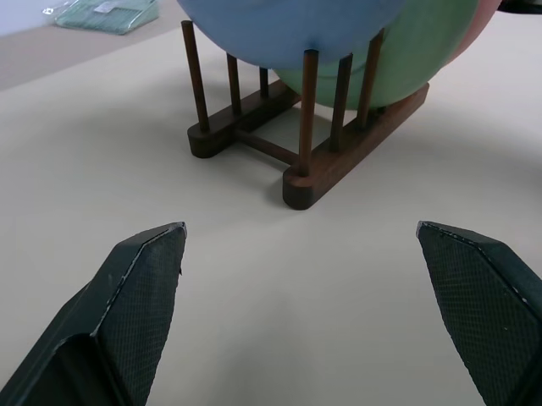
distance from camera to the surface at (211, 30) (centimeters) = 19.4
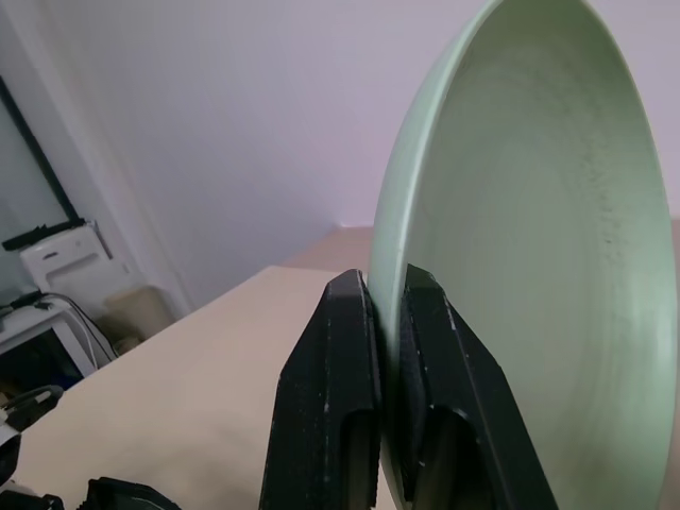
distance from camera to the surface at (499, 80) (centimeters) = 12.8
